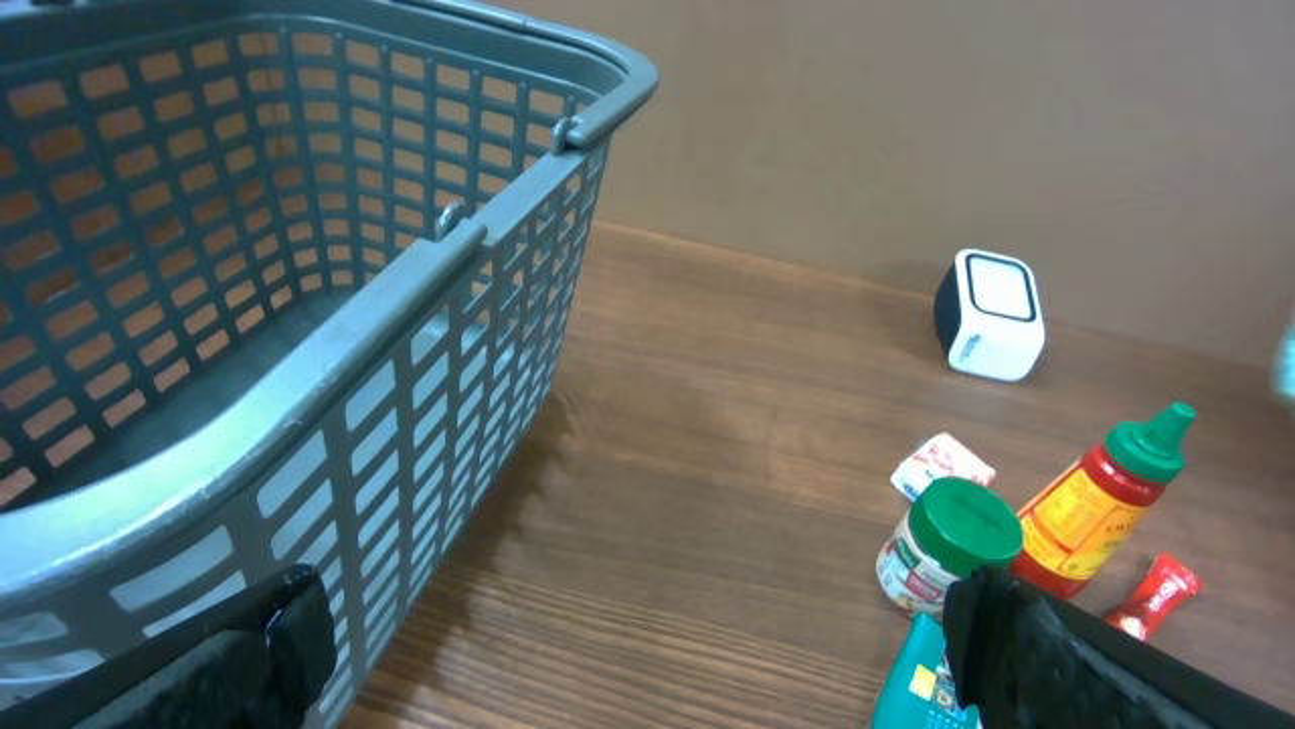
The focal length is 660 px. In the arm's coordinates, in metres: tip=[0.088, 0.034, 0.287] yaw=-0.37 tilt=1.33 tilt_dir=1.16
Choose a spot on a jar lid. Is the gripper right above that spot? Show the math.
Jar lid: pixel (964, 523)
Where the gripper would land: below the image
Gap right in the image: about 0.243 m
Gap up in the image: about 0.205 m
Image right, in the arm's axes = (cos(yaw), sin(yaw)) = (cos(-0.37), sin(-0.37)) = (0.932, -0.362)
Image up, in the arm's axes = (-sin(yaw), cos(yaw)) = (0.362, 0.932)
Move = gap right * image right + gap up * image up = 0.243 * (0.932, -0.362) + 0.205 * (0.362, 0.932) = (0.301, 0.103) m
New position = tip + move = (0.088, 0.034) + (0.301, 0.103) = (0.389, 0.137) m
Distance to move = sqrt(0.301^2 + 0.103^2) = 0.318 m
Lined up (within 0.02 m)? 0.318 >= 0.02, so no
